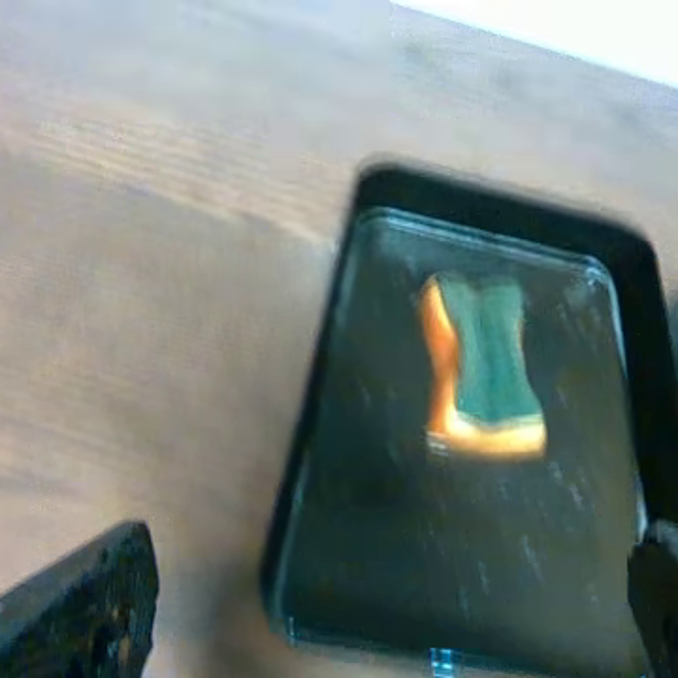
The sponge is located 21 cm from the end effector's fingertips.
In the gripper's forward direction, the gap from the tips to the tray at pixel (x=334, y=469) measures 16 cm.
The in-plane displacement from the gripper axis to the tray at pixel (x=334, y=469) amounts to 3 cm to the left and 11 cm down.
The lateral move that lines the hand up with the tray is 3 cm to the left.
